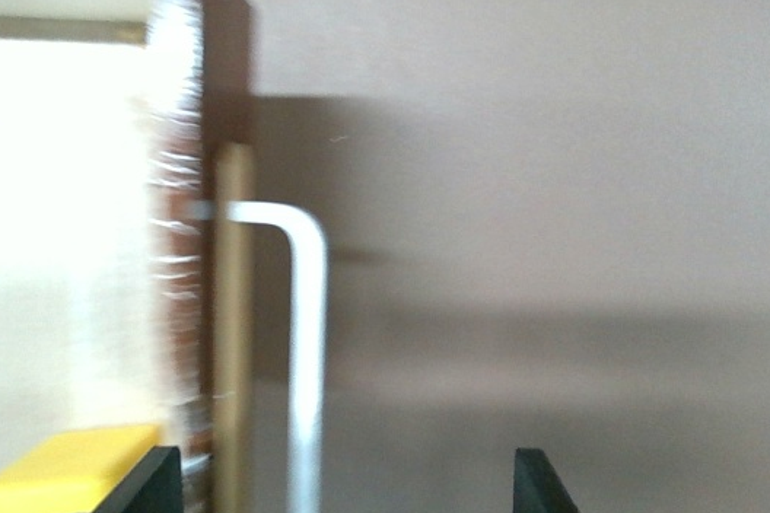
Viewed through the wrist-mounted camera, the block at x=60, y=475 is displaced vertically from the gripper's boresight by 2.3 cm down.
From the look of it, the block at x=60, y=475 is 20.2 cm from the camera.
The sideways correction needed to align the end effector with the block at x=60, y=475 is 10.7 cm left.
